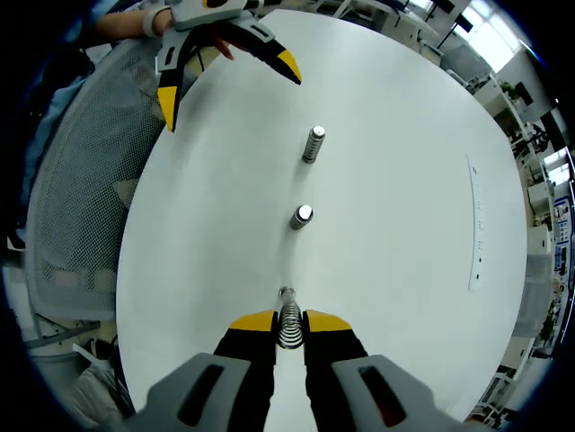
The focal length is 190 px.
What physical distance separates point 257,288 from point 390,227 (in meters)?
0.180

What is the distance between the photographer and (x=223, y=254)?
0.199 m

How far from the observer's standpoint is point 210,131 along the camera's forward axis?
0.221 meters

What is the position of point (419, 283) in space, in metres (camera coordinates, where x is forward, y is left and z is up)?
(0.214, -0.181, -0.086)

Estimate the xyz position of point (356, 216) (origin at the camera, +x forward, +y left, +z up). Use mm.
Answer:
(220, -78, 8)

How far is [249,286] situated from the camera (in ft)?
0.645

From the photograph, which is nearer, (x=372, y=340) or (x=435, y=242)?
(x=372, y=340)

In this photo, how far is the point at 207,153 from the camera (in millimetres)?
216

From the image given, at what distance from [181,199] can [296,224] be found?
0.144 metres

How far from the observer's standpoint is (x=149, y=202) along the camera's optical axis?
19.9 cm

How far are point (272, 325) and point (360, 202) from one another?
0.182m

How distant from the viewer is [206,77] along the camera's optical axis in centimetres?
23.8

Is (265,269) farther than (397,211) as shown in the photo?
No

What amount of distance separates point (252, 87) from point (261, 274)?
27.2cm

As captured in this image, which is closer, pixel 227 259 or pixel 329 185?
pixel 227 259

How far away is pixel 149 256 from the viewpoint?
189mm

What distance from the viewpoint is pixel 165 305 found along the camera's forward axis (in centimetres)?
18.2

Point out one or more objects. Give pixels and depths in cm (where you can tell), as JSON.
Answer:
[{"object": "coil", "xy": [288, 328], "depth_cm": 9.6}, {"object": "grey mesh chair", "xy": [73, 225]}]
